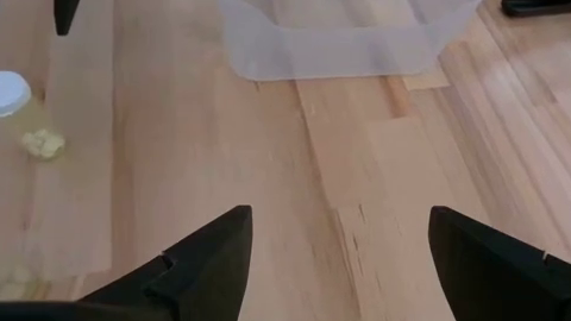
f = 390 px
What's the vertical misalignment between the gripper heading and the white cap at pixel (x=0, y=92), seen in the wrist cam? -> Measured in the wrist cam image, the white cap at pixel (x=0, y=92)'s vertical distance from the end effector's aim line is 0.6 in up.
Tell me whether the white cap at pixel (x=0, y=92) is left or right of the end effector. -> To line up with the white cap at pixel (x=0, y=92), the gripper must shift left.
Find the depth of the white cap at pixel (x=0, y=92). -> Measured from the camera, the white cap at pixel (x=0, y=92) is 8.2 in away.
